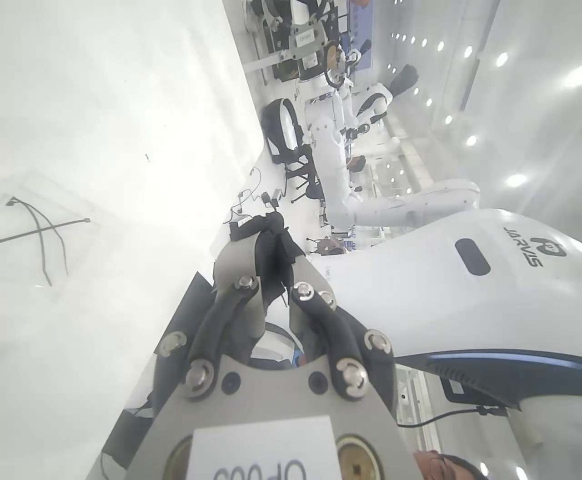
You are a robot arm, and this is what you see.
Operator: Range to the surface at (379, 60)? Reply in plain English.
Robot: 5.03 metres or so.
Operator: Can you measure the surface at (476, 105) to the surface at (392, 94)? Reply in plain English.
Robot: That's roughly 3.78 metres.
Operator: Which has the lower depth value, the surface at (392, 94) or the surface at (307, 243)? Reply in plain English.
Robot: The surface at (392, 94), I think.
